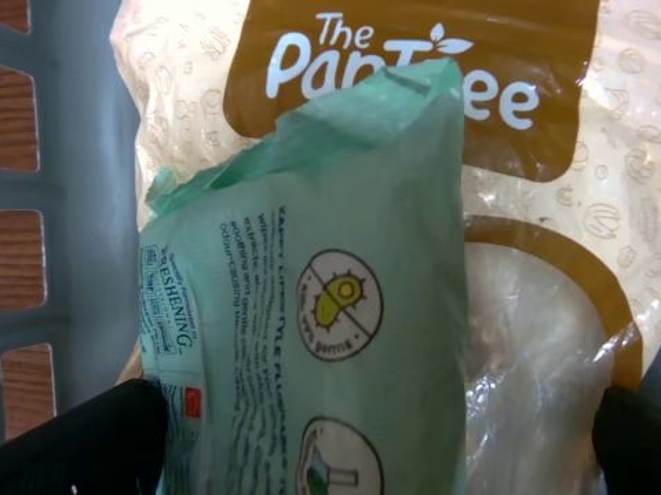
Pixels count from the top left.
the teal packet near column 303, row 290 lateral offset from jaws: left: 1 cm
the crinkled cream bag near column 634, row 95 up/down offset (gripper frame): up: 6 cm
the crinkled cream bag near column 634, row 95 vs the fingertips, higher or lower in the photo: higher
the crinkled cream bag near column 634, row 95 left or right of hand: right
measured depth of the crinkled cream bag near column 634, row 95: 9 cm
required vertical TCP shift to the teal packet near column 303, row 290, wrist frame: up: 3 cm
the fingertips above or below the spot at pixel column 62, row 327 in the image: below
